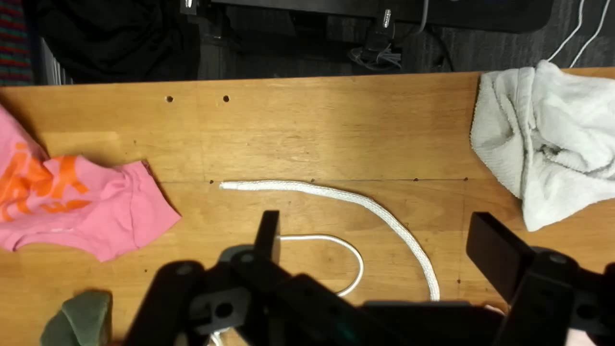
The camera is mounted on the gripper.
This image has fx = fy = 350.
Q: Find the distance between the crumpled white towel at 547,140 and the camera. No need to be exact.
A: 17 in.
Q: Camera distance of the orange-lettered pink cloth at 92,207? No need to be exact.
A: 21 in.
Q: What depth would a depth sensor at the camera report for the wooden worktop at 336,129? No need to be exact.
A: Maybe 19 in.
